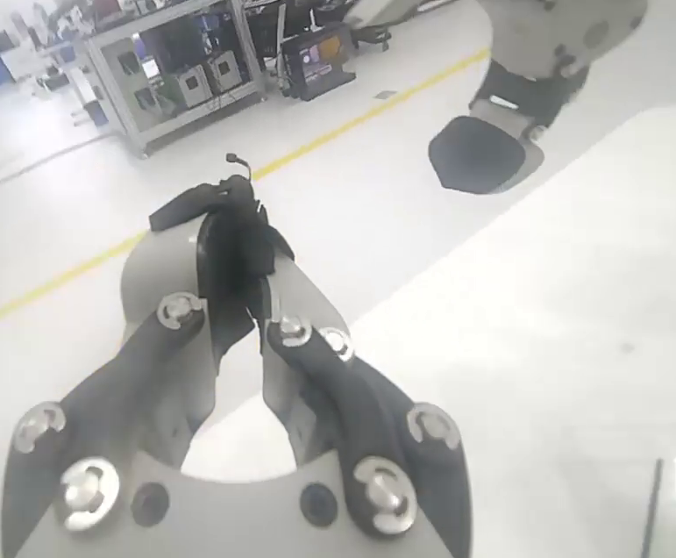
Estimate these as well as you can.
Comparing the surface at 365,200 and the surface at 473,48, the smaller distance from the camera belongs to the surface at 365,200.
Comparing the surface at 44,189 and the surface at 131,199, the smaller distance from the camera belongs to the surface at 131,199.
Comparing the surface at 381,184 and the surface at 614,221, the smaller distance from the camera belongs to the surface at 614,221.
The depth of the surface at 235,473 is 0.37 m.
